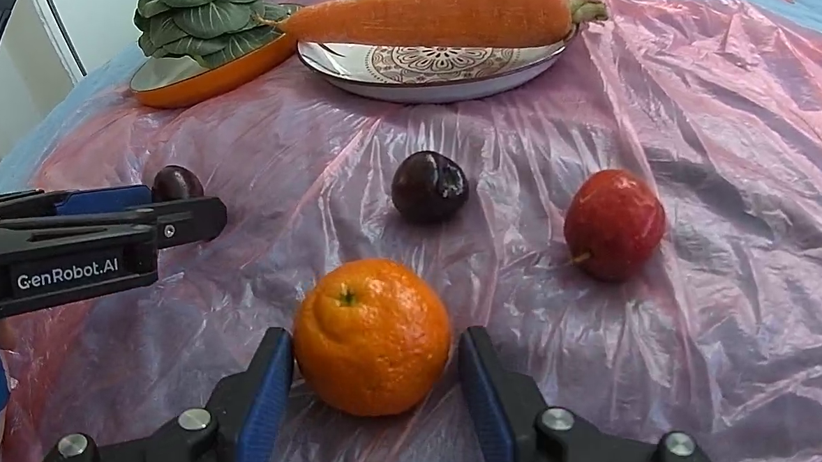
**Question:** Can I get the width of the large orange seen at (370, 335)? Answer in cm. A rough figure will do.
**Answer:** 4 centimeters.

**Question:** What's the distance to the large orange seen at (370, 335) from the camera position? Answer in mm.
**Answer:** 103 millimeters.

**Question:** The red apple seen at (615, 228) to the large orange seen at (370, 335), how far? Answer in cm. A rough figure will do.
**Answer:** 8 centimeters.

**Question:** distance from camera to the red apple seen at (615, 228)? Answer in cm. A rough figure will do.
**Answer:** 12 centimeters.

